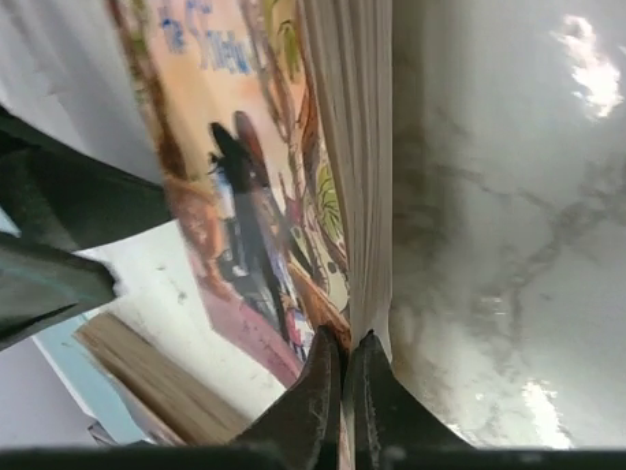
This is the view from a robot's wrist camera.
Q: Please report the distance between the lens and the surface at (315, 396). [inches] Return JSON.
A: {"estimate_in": 3.8}
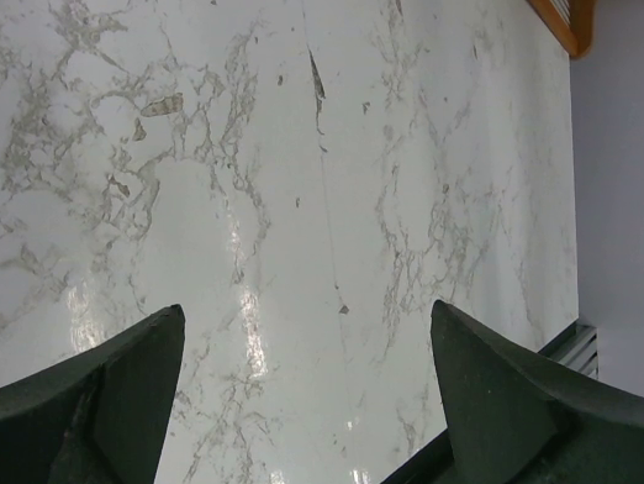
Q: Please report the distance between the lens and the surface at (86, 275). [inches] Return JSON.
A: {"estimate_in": 9.0}
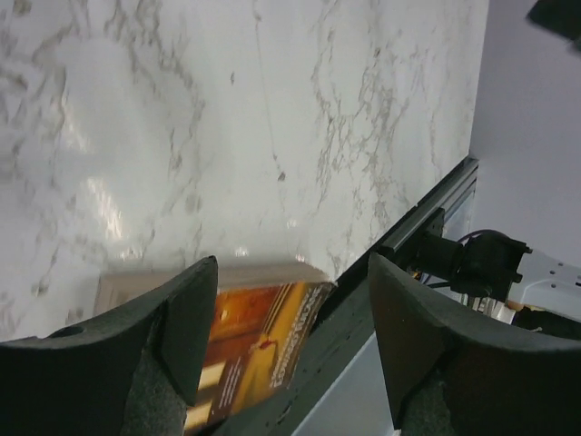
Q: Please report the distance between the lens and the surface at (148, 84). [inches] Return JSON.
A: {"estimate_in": 7.5}
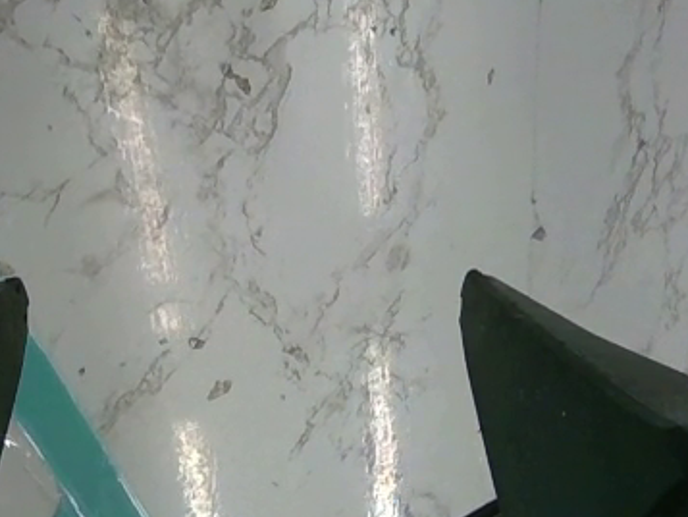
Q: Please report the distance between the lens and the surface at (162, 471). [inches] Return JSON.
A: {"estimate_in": 11.8}
